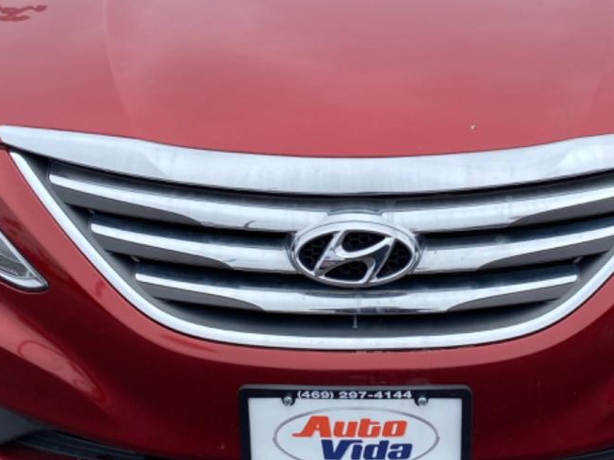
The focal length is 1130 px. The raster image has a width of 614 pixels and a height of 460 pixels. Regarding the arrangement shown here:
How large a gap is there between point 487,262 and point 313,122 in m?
0.32

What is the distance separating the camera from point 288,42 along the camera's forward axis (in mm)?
1831

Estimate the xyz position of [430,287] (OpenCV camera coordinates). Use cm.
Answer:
(18, 8, 160)

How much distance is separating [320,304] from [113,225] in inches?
12.8

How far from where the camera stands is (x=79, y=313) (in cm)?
166

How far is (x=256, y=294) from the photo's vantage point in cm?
161

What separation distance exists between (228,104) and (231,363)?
1.27 feet

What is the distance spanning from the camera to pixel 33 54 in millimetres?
1864

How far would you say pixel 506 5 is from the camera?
192cm

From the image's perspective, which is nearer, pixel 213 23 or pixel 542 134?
pixel 542 134

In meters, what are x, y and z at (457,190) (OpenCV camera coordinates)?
(0.21, -0.06, 1.58)

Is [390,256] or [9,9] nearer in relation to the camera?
[390,256]

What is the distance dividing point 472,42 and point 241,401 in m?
0.68

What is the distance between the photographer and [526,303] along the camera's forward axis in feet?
5.27

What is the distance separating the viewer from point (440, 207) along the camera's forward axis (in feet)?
5.20

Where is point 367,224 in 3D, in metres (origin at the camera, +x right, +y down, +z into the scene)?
(0.08, -0.01, 1.56)

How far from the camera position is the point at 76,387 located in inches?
66.6

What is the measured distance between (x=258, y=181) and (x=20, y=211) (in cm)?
37

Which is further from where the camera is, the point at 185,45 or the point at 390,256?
the point at 185,45

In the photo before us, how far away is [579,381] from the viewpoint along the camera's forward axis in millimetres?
1617

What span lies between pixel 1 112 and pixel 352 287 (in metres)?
0.62
